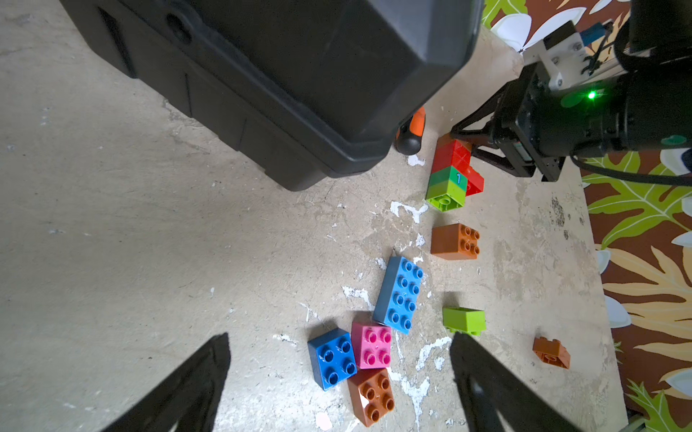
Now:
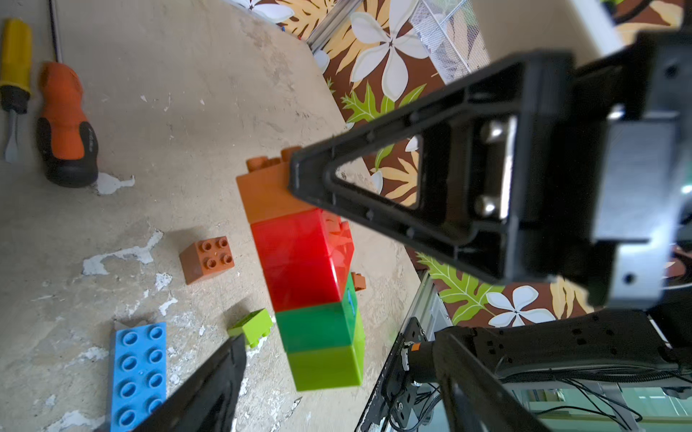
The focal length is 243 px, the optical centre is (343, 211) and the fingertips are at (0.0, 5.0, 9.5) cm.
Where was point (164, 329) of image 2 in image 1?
[421, 275]
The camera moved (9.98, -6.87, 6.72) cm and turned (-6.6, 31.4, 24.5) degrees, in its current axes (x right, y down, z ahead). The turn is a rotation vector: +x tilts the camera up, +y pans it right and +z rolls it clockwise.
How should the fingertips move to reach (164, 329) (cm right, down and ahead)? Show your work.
Match in image 1: (421, 275)
Lens distortion: small
Without the rotation = (421, 275) rotated by (6.6, -31.4, -24.5) degrees = (301, 236)
Shift in x = 301 - 164 = 137 px
Pixels from centre = 301 - 343 = -42 px
Depth = (focal length * move right - pixels from centre * move ahead) / shift = (243 * 9.98 - (-42) * 6.72) / 137 = (2425.14 - (-282.24)) / 137 = 2707.38 / 137 = 19.8 cm
Right of the camera ≈ -14.6 cm
Down from the camera ≈ 9.0 cm
Offset = (right, down, depth) - fingertips = (-14.6, 9.0, 19.8) - (0.0, 5.0, 9.5) = (-14.6, 4.0, 10.3) cm
Between the fingers? no
